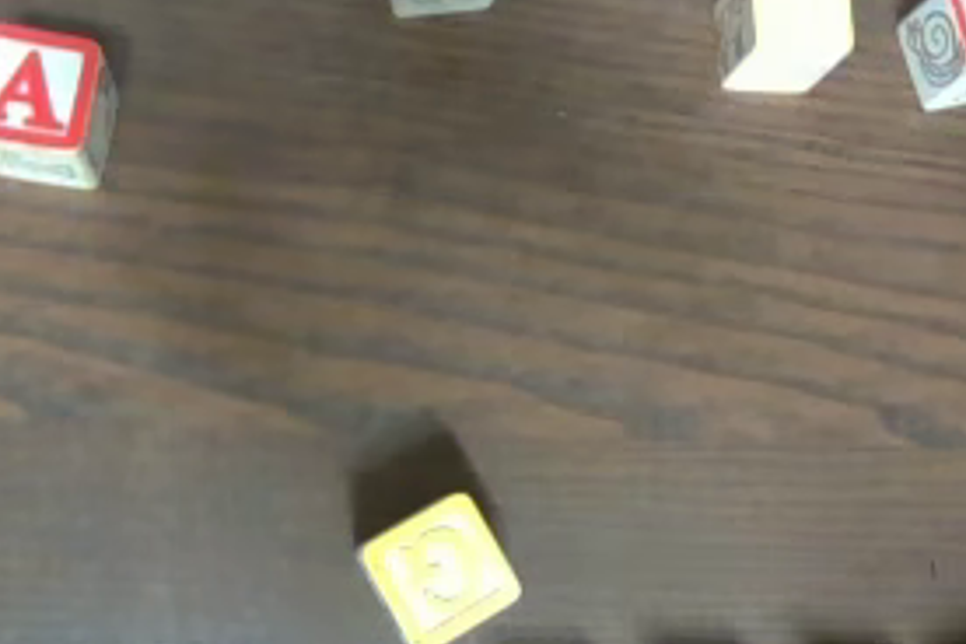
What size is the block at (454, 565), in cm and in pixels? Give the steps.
True size ≈ 3.1 cm
Endpoints: (385, 606), (494, 543)
Size in pixels = √((494 - 385)² + (606 - 543)²) = 126 px
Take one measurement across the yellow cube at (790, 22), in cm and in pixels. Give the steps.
True size ≈ 3.8 cm
Endpoints: (719, 22), (852, 22)
Size in pixels = 852 - 719 = 133 px
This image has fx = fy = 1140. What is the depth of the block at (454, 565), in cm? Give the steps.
Depth = focal length × true size / size in pixels = 1140 × 3.1 / 126 = 28.0 cm
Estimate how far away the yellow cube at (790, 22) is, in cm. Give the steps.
Depth = focal length × true size / size in pixels = 1140 × 3.8 / 133 = 32.6 cm
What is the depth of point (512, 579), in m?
0.282
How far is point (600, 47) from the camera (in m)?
0.342
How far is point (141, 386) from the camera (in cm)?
30.1
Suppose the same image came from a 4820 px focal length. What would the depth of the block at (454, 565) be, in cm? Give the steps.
Depth = focal length × true size / size in pixels = 4820 × 3.1 / 126 = 118.6 cm
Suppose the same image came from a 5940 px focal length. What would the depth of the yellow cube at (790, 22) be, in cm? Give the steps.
Depth = focal length × true size / size in pixels = 5940 × 3.8 / 133 = 169.7 cm
